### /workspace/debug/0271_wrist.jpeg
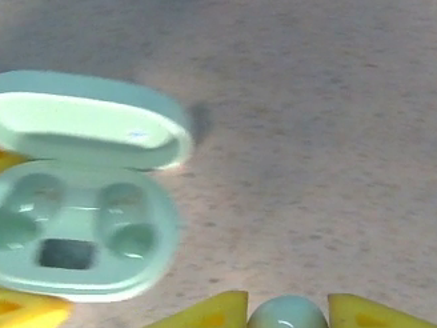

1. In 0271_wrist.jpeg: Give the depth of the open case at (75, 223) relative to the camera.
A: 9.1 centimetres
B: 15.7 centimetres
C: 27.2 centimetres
B
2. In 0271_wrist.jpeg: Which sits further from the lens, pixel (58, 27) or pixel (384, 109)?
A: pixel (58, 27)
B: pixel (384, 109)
A
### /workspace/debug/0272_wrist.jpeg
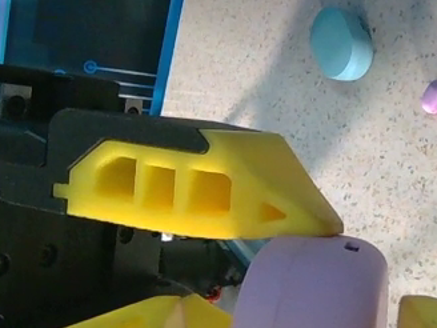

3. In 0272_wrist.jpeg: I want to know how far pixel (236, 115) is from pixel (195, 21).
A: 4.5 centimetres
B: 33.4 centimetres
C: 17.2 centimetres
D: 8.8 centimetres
C
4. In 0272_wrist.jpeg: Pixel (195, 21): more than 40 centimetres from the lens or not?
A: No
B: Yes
B
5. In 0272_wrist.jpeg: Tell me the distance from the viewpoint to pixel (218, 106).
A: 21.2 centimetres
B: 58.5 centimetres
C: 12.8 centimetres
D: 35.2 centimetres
B
